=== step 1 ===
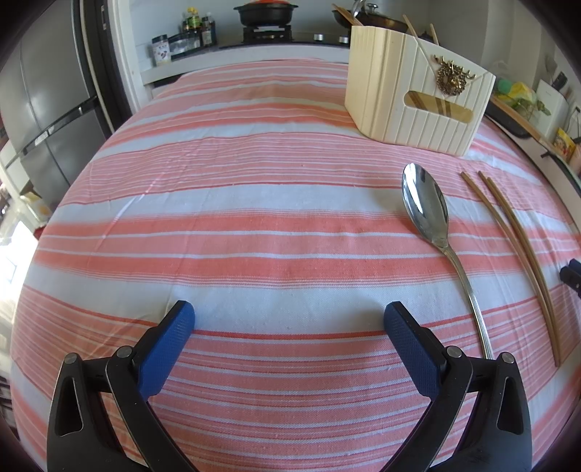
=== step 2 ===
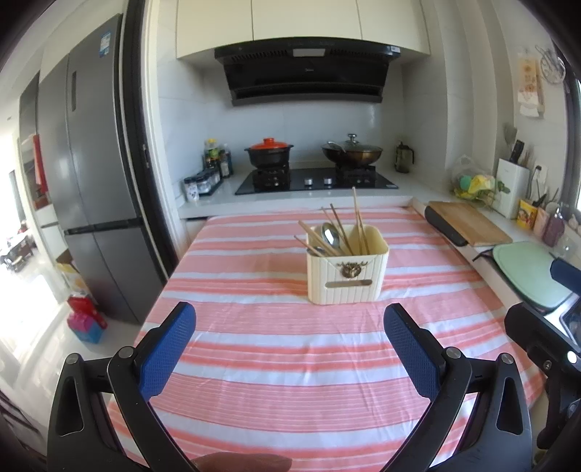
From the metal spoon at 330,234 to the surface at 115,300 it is 148 cm.
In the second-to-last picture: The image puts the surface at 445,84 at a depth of 14 cm.
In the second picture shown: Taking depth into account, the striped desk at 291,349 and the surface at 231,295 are 20 cm apart.
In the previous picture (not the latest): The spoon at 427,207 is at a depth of 13 cm.
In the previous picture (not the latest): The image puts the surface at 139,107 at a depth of 50 cm.
